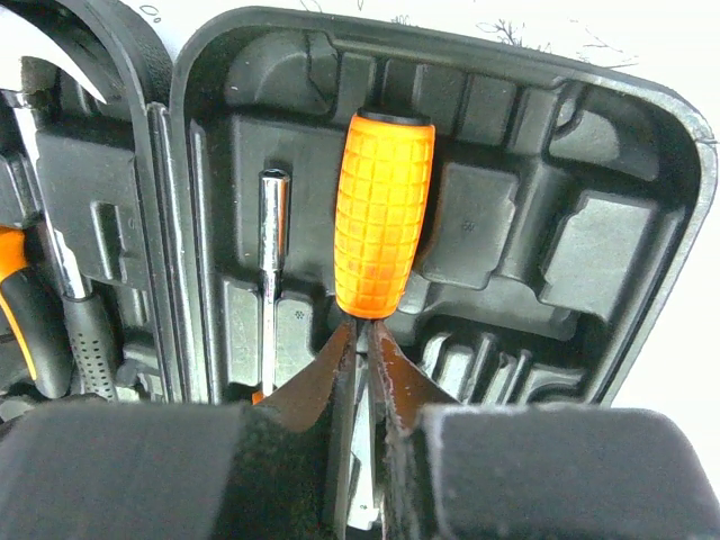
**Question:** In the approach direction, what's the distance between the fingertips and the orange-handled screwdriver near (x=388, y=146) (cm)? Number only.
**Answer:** 2.0

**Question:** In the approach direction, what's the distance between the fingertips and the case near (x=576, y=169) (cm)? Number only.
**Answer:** 2.6

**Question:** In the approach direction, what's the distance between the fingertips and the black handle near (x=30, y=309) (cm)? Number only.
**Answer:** 2.5

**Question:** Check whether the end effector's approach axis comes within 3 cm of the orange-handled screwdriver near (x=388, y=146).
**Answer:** no

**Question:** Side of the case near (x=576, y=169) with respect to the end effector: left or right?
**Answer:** right

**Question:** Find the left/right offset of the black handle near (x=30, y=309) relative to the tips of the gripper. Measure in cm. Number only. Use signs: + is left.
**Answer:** 14.1

